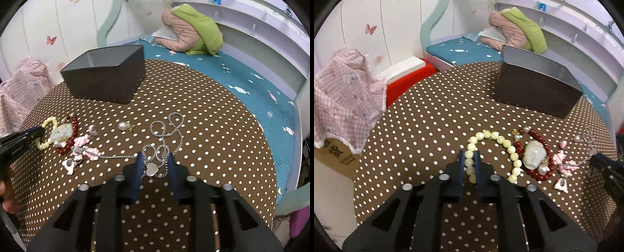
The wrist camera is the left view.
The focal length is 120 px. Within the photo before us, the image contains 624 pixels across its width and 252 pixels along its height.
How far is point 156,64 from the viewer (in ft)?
0.85

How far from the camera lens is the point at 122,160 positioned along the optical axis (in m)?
0.13

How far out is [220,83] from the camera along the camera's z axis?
2.235 feet

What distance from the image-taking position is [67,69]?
0.485 ft

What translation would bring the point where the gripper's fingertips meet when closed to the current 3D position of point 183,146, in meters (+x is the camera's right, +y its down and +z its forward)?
(0.032, -0.013, 0.006)

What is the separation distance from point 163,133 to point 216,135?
0.07 metres

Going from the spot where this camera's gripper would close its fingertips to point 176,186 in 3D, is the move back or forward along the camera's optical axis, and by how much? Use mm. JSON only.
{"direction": "back", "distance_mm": 58}

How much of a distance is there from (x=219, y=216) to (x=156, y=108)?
0.500 feet

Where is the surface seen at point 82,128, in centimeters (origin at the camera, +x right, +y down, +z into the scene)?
(-11.1, 0.2, 15.8)

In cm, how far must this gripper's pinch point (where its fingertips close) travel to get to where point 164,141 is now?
2.4

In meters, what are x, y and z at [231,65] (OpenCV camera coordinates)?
(0.740, -0.585, 0.874)

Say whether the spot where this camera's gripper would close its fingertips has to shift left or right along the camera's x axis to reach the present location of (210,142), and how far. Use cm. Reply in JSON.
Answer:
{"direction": "right", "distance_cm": 6.7}

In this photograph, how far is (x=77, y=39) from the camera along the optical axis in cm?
82.3

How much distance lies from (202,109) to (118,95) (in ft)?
0.42

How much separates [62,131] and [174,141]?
0.549 ft

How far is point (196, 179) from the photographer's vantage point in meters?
0.07

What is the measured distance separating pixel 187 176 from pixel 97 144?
116 mm

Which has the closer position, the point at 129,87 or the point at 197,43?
the point at 129,87

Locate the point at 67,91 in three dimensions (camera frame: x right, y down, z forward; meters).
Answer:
(-0.213, -0.086, 0.225)

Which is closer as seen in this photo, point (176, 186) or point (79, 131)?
point (176, 186)

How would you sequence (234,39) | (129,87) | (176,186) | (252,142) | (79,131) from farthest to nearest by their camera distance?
(234,39) → (129,87) → (79,131) → (252,142) → (176,186)

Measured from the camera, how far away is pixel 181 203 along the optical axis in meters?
0.06

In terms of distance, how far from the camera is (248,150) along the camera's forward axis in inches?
4.82

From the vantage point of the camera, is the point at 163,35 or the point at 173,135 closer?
the point at 173,135

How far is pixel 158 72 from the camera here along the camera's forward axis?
0.24m

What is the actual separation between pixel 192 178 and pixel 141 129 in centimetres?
9.4

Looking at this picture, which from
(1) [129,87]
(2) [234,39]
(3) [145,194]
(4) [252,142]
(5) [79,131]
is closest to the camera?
(3) [145,194]
